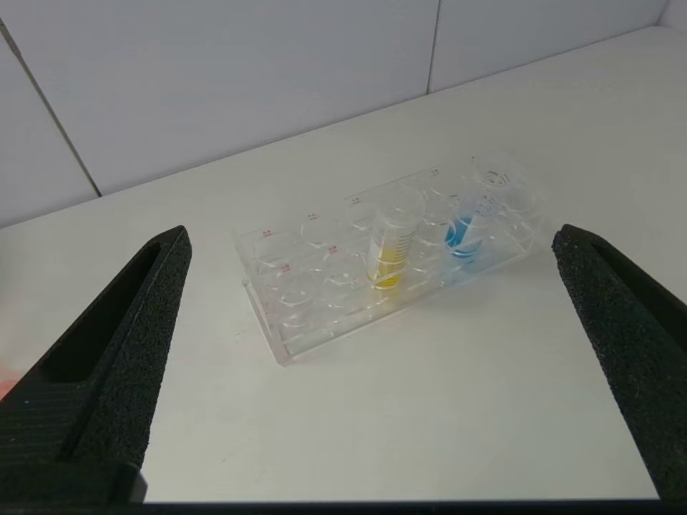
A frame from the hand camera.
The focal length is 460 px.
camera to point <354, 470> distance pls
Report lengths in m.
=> Around 0.311 m.
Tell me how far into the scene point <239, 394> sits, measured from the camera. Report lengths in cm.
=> Looks like 34.5 cm.
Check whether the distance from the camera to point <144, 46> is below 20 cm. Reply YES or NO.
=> NO.
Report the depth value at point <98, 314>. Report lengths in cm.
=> Estimated at 8.4 cm.
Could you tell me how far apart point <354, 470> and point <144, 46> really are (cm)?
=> Around 38.1 cm.
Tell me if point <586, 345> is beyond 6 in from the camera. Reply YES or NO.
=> YES.
